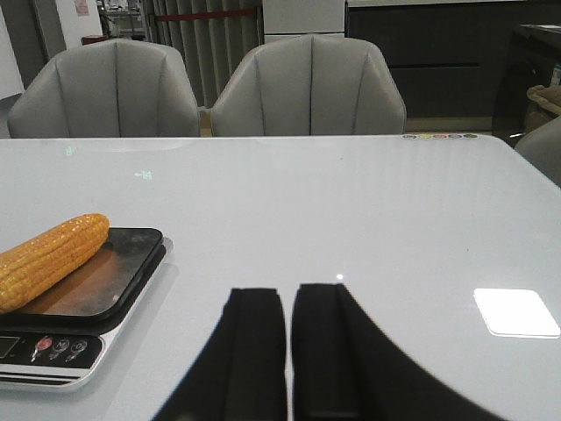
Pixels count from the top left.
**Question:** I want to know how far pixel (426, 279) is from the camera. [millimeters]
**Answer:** That's 428 mm.

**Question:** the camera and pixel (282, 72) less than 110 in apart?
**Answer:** yes

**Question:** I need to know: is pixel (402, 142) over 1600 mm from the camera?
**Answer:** no

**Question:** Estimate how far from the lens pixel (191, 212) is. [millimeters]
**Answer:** Roughly 581 mm.

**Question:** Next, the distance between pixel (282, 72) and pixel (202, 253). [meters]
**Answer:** Around 0.753 m, point to point.

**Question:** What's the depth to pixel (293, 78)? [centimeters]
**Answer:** About 112.8 cm from the camera.

